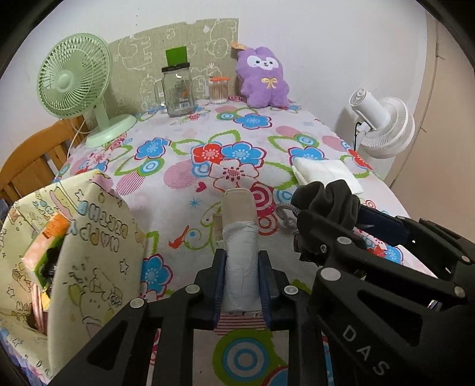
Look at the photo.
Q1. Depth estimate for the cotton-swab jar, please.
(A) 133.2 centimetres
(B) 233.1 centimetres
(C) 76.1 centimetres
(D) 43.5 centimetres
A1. D

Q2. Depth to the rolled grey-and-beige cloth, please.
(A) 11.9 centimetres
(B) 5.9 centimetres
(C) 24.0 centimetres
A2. A

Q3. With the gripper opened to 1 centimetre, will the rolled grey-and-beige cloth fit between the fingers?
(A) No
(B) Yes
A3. A

